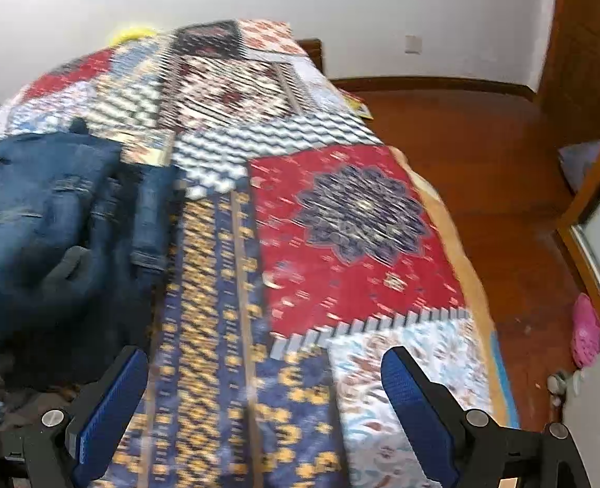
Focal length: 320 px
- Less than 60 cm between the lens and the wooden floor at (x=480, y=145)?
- nope
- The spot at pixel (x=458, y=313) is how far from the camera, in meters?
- 0.221 m
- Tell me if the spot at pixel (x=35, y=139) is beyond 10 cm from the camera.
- yep
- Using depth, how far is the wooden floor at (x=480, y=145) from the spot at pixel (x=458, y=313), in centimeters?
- 124.3 cm
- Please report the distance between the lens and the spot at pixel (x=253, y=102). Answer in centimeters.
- 45.0 cm
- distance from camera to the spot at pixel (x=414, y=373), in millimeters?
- 90 mm
